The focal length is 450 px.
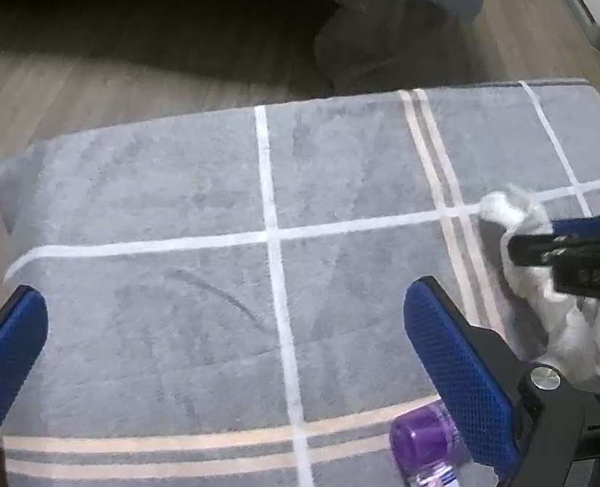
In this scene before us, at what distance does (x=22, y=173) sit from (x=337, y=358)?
247 millimetres

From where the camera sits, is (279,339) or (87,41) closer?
(279,339)

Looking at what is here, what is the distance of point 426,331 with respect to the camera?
0.109 meters

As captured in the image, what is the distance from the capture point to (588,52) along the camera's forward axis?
2.625 ft

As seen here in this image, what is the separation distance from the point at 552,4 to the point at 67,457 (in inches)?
48.91

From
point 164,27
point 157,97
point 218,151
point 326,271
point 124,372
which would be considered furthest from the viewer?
point 164,27

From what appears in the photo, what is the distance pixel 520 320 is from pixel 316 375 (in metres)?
0.135

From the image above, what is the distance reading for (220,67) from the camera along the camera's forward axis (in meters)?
0.649

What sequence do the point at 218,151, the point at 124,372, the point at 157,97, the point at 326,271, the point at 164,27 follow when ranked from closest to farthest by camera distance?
the point at 124,372
the point at 326,271
the point at 218,151
the point at 157,97
the point at 164,27

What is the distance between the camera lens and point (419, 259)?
0.275 metres

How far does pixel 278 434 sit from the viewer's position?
0.220 m

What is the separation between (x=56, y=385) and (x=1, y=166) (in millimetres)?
186

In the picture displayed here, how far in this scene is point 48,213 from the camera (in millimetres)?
256

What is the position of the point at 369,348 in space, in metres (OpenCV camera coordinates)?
(0.040, 0.060, 0.247)

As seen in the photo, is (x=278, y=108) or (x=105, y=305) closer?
(x=105, y=305)

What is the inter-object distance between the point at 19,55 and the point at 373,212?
71.2 cm

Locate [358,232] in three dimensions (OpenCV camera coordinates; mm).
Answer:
(37, -6, 279)

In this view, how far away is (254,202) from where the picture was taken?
28.0 cm

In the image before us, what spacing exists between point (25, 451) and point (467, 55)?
838 mm

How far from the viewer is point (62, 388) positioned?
8.30 inches

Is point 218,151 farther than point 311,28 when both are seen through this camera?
No

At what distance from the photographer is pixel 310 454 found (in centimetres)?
21.7

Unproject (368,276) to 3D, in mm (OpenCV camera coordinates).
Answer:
(41, 20, 267)
